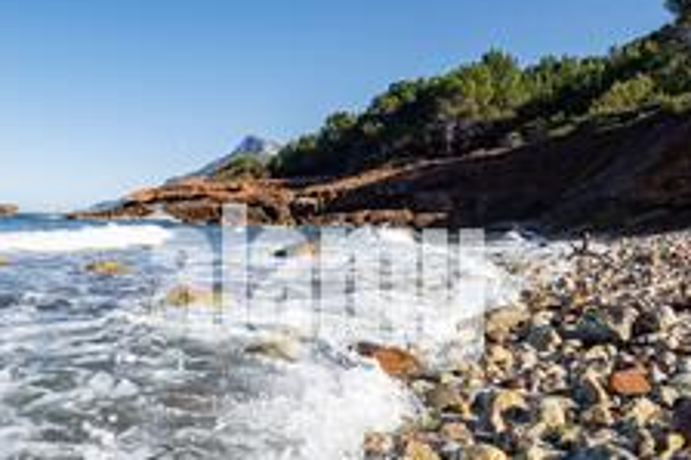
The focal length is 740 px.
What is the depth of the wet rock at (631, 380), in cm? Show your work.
Opposite edges: (606, 383), (650, 380)
Physical size ≈ 33.0 cm
Apparent size = sqrt((650 - 606)^2 + (383 - 380)^2) = 44 px
Distance = focal length * physical size / apparent size = 740 * 33.0 / 44 = 555.0 cm
